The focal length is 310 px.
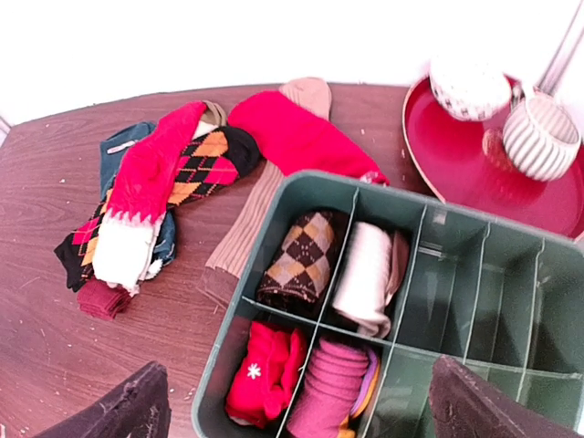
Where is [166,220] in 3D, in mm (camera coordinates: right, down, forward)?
(-149, 4, 336)

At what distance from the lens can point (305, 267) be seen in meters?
0.257

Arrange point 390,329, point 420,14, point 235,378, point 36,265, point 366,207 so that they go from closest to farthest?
point 235,378, point 390,329, point 366,207, point 420,14, point 36,265

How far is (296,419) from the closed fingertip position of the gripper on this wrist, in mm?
145

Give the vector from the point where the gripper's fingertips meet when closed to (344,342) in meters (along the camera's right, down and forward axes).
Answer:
(0.036, 0.042, 0.133)

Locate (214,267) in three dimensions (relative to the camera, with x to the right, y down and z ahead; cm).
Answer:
(-8.7, 5.4, 32.2)

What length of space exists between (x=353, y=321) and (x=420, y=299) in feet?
0.295

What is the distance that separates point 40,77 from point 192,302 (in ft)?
1.820

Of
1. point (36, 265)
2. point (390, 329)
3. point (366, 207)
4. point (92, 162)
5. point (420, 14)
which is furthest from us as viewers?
point (92, 162)

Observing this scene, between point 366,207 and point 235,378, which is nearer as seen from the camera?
point 235,378

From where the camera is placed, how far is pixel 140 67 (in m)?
0.435

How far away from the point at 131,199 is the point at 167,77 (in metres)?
0.248

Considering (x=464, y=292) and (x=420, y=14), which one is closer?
(x=464, y=292)

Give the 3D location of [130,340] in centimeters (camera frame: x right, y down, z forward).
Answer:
(-18.4, 13.8, 29.4)

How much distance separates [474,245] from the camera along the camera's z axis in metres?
0.255

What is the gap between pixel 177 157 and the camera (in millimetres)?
361

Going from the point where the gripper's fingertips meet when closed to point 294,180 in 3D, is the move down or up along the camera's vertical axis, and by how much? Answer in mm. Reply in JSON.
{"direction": "up", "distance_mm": 86}

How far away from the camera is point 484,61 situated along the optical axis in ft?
1.145

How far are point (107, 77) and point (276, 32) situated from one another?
0.319m

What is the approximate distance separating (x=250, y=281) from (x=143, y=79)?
42.9 cm

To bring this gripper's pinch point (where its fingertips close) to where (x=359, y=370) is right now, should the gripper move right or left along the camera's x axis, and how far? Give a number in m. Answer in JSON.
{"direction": "right", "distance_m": 0.047}

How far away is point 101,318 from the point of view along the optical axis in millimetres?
307

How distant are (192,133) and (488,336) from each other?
423 mm

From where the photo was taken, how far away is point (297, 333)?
0.233 meters

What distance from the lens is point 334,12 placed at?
342 mm

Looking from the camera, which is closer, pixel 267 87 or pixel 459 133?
pixel 459 133

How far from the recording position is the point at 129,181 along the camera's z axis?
33.8 cm
